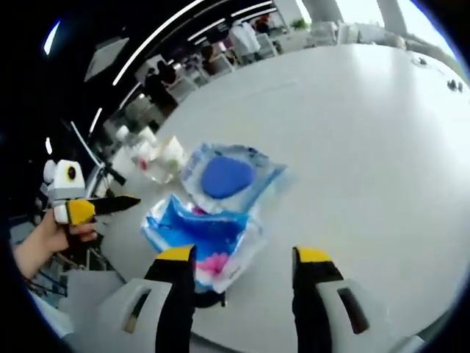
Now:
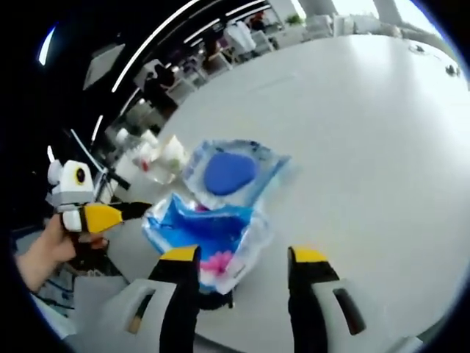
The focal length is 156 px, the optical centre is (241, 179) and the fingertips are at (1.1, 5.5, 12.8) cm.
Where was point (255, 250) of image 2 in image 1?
[250, 253]
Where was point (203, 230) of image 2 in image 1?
[201, 232]
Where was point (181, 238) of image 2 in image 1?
[179, 238]
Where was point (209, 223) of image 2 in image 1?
[208, 226]
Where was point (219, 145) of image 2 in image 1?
[218, 149]
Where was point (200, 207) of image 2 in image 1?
[198, 209]
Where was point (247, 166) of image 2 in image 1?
[245, 171]
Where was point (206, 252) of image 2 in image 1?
[203, 253]
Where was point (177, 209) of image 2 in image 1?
[176, 211]
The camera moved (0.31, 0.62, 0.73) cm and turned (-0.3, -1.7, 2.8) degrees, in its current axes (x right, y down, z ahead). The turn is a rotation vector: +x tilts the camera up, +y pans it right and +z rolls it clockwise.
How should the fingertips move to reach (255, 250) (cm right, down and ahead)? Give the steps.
Match in image 1: (250, 253)
Lens distortion: small
With the camera's turn undone = (250, 253) rotated by (0.3, 1.7, -2.8) degrees = (258, 252)
Parallax in x = 258 - 255 = 3 px, too small to triangulate
Depth by eye ≈ 11.6 cm
Right of the camera ≈ 1.1 cm
Down from the camera ≈ 5.7 cm
From the fingertips = (right, down, depth) - fingertips = (1.1, 5.7, 11.6) - (1.1, 5.5, 12.8) = (0.0, 0.2, -1.2) cm
If I closed now, would that point be between the fingertips? yes
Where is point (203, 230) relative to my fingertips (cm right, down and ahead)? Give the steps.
Match in image 1: (201, 232)
Lens distortion: small
With the camera's turn undone = (201, 232) rotated by (0.3, 1.7, -2.8) degrees = (209, 232)
Parallax in x = 209 - 203 = 6 px, too small to triangulate
Depth by eye ≈ 14.7 cm
Right of the camera ≈ -3.9 cm
Down from the camera ≈ 5.1 cm
From the fingertips = (right, down, depth) - fingertips = (-3.9, 5.1, 14.7) - (1.1, 5.5, 12.8) = (-5.0, -0.4, 1.9) cm
If I closed now, would that point be between the fingertips? no
